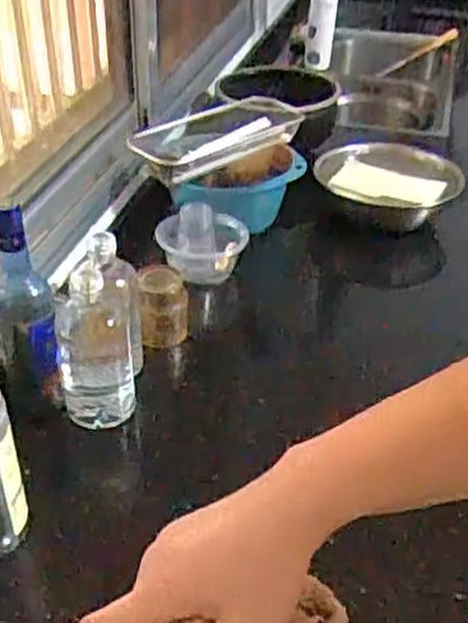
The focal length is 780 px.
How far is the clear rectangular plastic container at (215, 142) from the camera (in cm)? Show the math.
Edges: (143, 162), (297, 110)
Real size ~ 26.9 cm
Size in the image = sqrt((297 - 143)**2 + (162 - 110)**2) = 163 px
Depth = focal length * real size / size in the image = 780 * 26.9 / 163 = 128.7 cm
